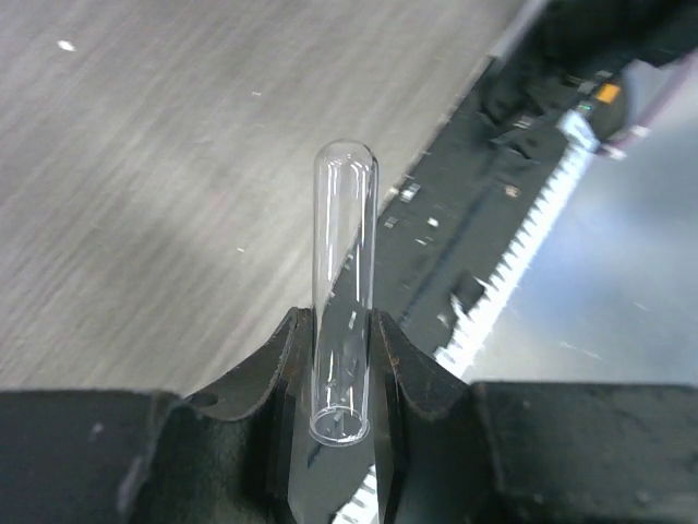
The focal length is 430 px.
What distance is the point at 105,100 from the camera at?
Approximately 22.3 centimeters.
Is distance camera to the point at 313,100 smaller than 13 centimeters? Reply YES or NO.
NO
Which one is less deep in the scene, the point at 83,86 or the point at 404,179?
The nearer one is the point at 83,86.
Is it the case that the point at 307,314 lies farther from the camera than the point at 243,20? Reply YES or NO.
NO
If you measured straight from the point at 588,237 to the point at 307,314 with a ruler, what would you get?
That's roughly 33.5 centimeters.
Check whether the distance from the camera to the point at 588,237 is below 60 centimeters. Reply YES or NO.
YES
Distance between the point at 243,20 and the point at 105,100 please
About 9.2 centimeters, straight-line.
